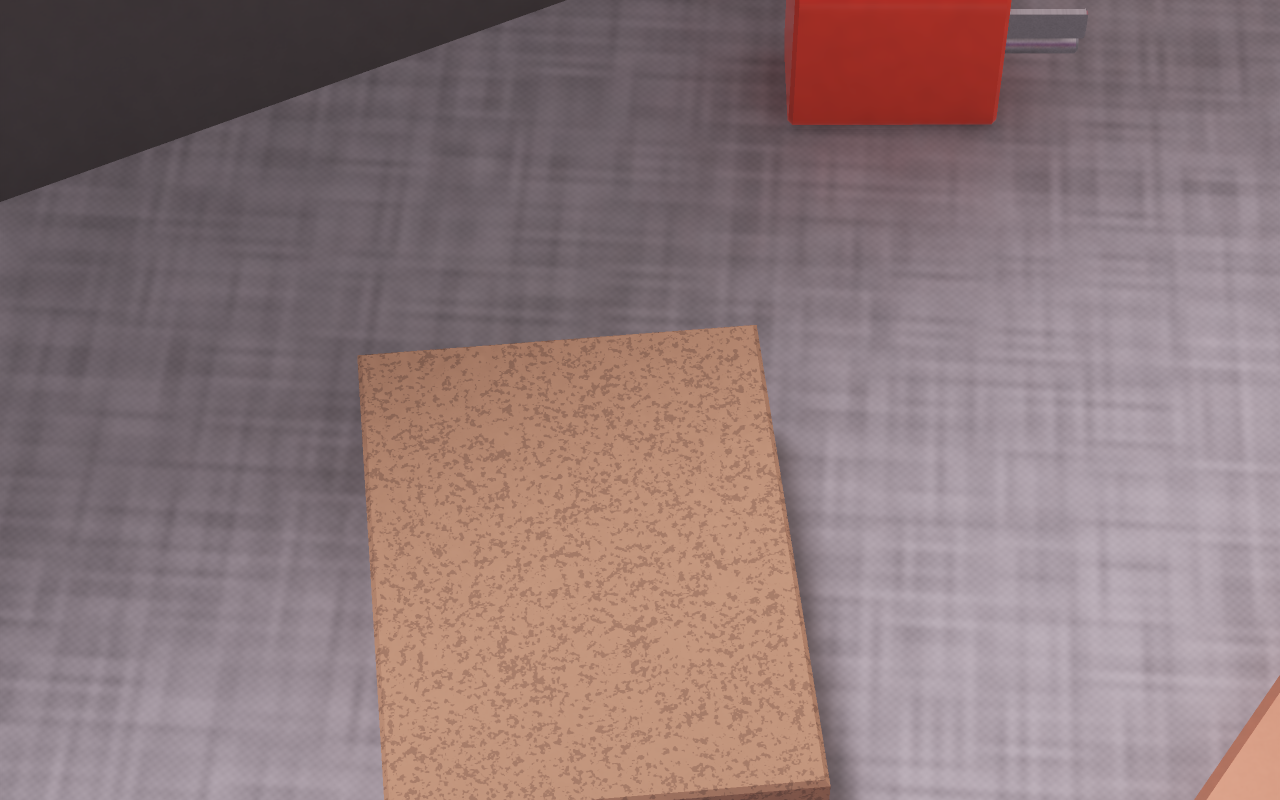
- est. distance the plug at (911, 58) to the point at (439, 754): 17.5 centimeters
- closest between the plug at (911, 58) and the point at (702, 703): the point at (702, 703)
- depth of the point at (116, 537): 56.0 centimeters
- depth to the point at (678, 610): 52.1 centimeters
- measured depth of the point at (439, 754): 50.4 centimeters
- distance the point at (501, 567) to the point at (857, 244): 11.4 centimeters
- depth reading for the point at (1094, 632): 54.9 centimeters
